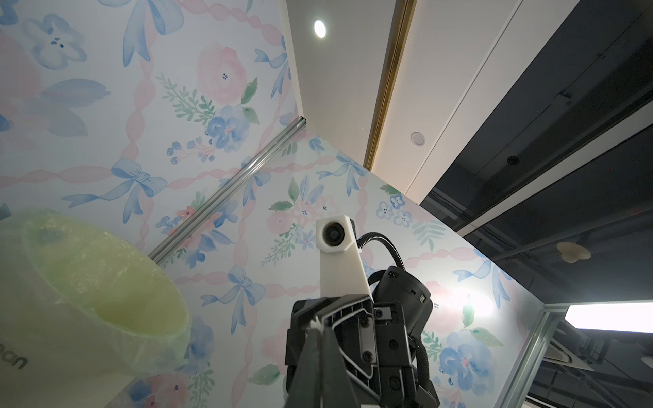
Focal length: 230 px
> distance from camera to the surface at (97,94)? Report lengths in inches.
17.4in
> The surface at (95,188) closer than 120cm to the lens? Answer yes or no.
Yes
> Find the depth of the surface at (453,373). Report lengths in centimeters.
62.7cm
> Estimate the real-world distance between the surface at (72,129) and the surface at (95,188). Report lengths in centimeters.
14.0cm
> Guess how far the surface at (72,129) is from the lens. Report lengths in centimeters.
44.1cm
